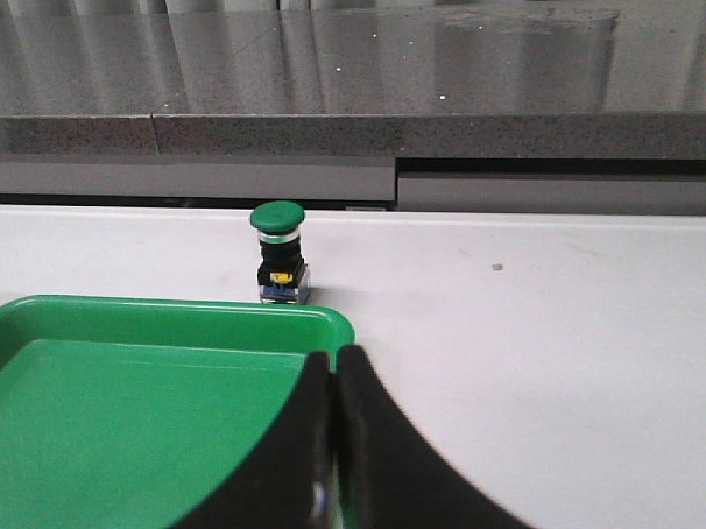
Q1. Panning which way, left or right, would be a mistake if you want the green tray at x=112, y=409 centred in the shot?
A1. right

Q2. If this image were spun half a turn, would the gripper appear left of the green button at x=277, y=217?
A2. yes

